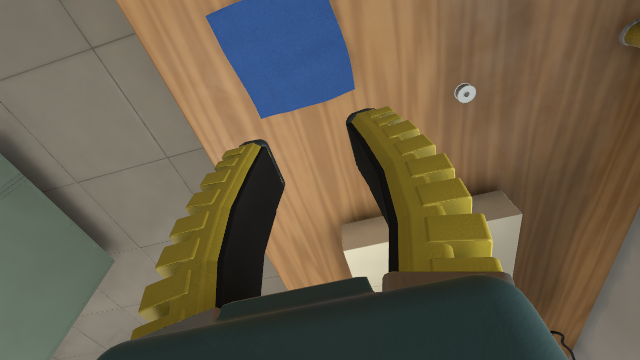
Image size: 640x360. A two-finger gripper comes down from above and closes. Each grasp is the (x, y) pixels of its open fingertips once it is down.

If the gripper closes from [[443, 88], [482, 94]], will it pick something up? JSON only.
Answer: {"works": true}

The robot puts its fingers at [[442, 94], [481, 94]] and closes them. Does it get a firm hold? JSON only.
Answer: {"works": true}

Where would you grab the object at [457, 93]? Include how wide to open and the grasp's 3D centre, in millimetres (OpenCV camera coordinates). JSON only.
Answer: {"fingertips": [[449, 105], [478, 76]], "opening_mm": 41, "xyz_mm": [167, -103, 348]}

